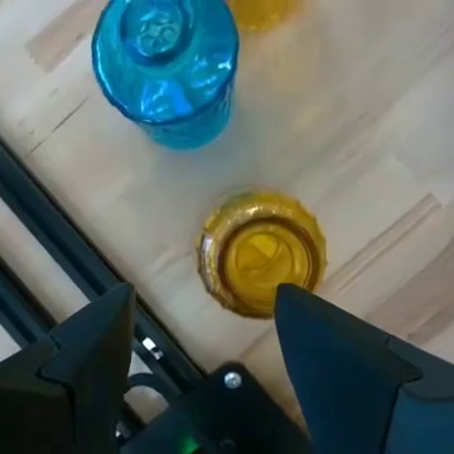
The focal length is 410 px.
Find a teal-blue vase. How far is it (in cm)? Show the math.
Pixel: (164, 39)
Endpoints: (95, 74), (235, 74)
Apparent size = 235 - 95 = 140 px
Real size ≈ 5.7 cm
Distance from the camera = focal length × real size / apparent size = 410 × 5.7 / 140 = 16.7 cm
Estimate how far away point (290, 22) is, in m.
0.241
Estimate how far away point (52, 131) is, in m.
0.263
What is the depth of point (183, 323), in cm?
26.1
